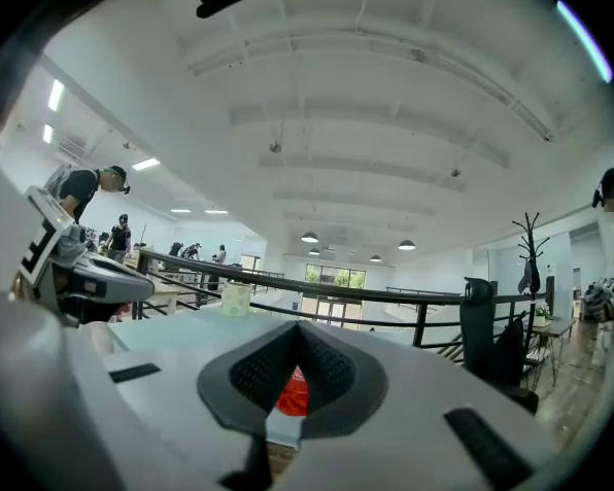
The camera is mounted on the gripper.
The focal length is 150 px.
point <325, 168>/point <189, 351> farther from lens = Point <325, 168>
more distant: point <202, 345> or point <189, 139> = Point <189, 139>
range delta point <418, 158> minus point <305, 107> = 1.9 feet
